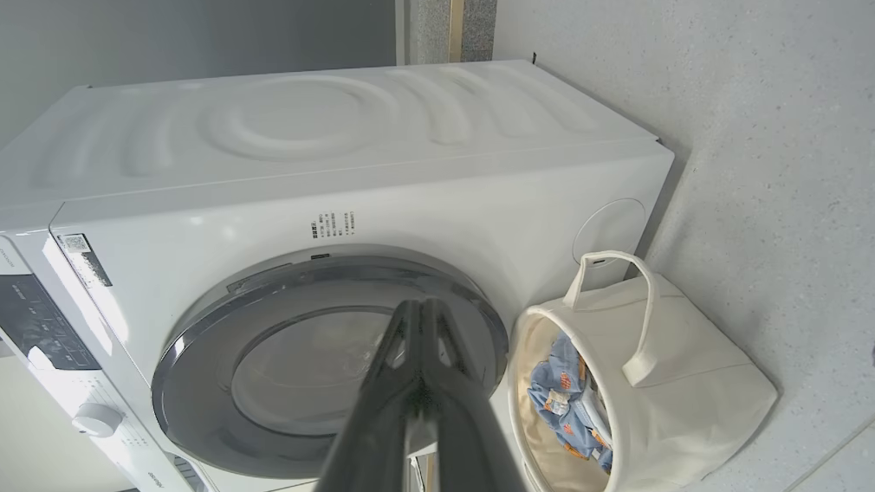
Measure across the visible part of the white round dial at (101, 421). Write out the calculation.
True size ≈ 4.9 cm
Edge pixels: (76, 414), (117, 426)
Size in the image = √((117 − 76)² + (426 − 414)²) = 43 px
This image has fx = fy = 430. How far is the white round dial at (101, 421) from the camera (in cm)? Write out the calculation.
Depth = focal length × true size ÷ size in the image = 430 × 4.9 ÷ 43 = 49.0 cm
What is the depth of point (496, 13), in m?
0.77
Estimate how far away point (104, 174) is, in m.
0.43
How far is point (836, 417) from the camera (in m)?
0.34
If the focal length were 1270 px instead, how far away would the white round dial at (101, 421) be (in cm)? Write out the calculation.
Depth = focal length × true size ÷ size in the image = 1270 × 4.9 ÷ 43 = 144.7 cm
